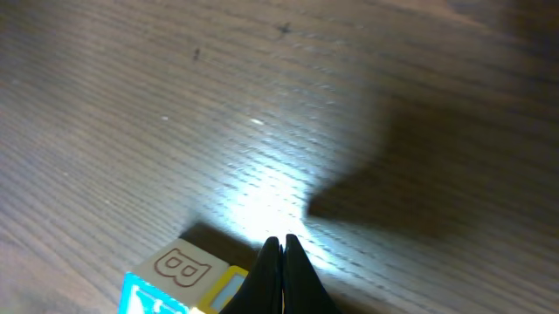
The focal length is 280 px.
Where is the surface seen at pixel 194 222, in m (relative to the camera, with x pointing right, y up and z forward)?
(-0.038, -0.031, 0.129)

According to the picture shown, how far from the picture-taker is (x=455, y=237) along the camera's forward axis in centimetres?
9.6

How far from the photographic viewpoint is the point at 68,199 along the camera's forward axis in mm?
154

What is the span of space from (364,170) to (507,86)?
49 mm

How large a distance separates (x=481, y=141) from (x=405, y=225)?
0.04 metres

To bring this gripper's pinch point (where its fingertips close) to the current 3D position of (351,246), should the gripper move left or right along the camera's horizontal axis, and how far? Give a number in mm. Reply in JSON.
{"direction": "right", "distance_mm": 29}

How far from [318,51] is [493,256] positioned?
91mm

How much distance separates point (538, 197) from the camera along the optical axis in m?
0.09

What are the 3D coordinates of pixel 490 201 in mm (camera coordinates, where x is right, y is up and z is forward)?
(69, -15, 91)

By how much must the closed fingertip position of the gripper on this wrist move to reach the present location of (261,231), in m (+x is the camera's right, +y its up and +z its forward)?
(-0.006, 0.003, 0.024)

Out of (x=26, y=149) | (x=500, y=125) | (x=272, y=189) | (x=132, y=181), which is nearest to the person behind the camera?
(x=500, y=125)

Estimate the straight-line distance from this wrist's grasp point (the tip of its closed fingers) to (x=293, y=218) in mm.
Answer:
22

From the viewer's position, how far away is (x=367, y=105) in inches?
3.87

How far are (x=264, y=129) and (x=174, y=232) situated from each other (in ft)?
0.22

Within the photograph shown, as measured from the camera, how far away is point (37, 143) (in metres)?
0.16

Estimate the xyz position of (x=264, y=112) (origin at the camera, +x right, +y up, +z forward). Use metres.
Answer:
(-0.005, 0.017, 0.111)

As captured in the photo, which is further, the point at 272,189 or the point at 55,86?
the point at 55,86

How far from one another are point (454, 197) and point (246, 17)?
98 millimetres

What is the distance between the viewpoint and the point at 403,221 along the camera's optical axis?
0.329ft

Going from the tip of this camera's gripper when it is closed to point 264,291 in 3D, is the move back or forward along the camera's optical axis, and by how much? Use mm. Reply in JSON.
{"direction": "back", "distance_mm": 35}

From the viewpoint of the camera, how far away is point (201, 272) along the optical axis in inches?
4.57

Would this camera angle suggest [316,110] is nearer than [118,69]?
Yes

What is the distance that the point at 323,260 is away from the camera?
112mm

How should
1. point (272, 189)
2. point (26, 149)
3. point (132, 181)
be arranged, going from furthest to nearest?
point (26, 149) > point (132, 181) > point (272, 189)

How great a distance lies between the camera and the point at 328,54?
0.10 m

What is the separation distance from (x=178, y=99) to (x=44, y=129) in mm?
89
